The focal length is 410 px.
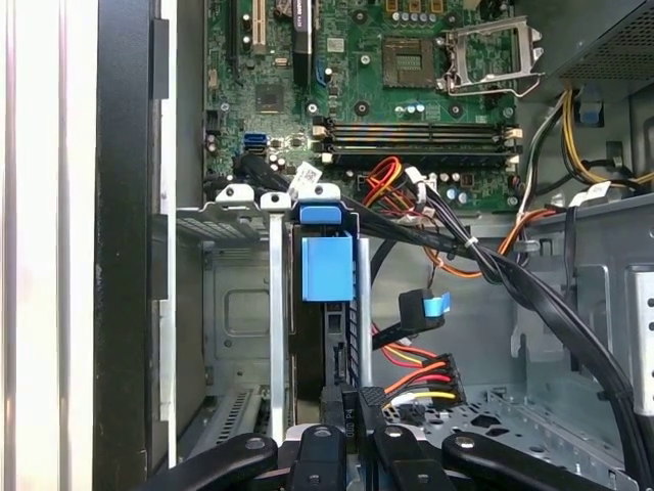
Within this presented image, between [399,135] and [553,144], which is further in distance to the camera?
[553,144]

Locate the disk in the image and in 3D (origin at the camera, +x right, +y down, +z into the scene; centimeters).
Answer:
(327,268), at (0.1, 0.8, 16.6)

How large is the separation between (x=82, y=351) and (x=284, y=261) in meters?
0.23

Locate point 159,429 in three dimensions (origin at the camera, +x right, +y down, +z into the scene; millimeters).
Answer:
(-61, 66, 149)

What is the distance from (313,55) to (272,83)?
0.196 feet

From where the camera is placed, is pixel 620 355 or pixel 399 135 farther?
pixel 399 135

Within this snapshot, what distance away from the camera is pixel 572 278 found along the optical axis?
9.99 inches

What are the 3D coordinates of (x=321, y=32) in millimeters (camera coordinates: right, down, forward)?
(-3, -172, 318)

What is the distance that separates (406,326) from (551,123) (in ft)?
0.84

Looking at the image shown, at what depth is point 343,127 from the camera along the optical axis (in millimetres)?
305

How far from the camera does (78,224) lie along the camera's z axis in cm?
31.7

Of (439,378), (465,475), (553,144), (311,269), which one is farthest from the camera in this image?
(553,144)

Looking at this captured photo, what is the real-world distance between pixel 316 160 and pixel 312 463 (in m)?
0.24

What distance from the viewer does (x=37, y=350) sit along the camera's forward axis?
1.019 feet

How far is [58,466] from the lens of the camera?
306 millimetres

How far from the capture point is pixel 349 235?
0.560 ft

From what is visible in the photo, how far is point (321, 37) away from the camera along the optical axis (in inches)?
12.50

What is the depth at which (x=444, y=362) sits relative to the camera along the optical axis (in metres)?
0.20
